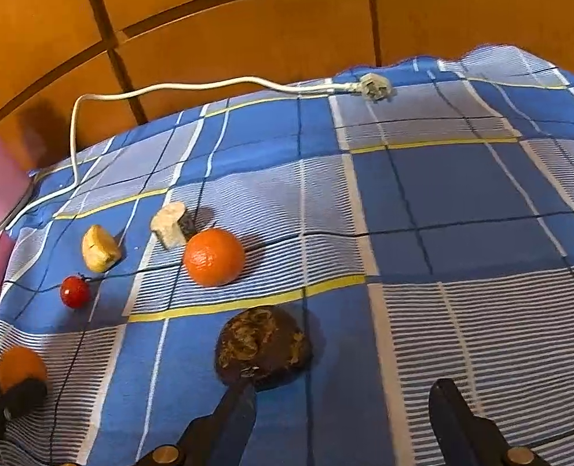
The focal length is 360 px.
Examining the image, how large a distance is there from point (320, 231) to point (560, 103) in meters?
0.37

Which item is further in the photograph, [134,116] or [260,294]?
[134,116]

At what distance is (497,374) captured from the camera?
136mm

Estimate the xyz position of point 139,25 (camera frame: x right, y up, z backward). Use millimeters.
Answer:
(-227, 313, -431)

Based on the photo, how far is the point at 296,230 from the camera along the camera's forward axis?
0.24m

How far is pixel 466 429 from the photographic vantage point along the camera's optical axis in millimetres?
71

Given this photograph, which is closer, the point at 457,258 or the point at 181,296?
the point at 457,258

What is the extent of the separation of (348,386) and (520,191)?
201 mm

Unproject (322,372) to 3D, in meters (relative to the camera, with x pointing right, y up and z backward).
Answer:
(0.016, -0.067, -0.161)

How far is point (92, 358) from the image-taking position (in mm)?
208

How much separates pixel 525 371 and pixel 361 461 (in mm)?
91

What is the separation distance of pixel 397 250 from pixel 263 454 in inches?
5.61

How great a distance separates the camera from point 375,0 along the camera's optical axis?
16.01 inches

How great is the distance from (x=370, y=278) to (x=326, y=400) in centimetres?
7.6

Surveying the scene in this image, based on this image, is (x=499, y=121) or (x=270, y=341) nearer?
(x=270, y=341)

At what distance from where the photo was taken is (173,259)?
26.4cm

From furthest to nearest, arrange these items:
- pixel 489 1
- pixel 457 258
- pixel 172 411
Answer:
pixel 489 1 > pixel 457 258 > pixel 172 411

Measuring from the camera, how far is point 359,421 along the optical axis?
13.7cm

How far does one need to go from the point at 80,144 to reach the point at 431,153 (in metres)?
0.57

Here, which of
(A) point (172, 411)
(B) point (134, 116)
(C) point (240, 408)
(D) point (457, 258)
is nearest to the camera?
(C) point (240, 408)

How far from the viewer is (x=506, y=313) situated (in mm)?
160

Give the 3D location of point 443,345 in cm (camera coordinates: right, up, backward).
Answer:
(7.6, -5.4, -15.4)

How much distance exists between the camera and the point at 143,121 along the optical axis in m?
0.54
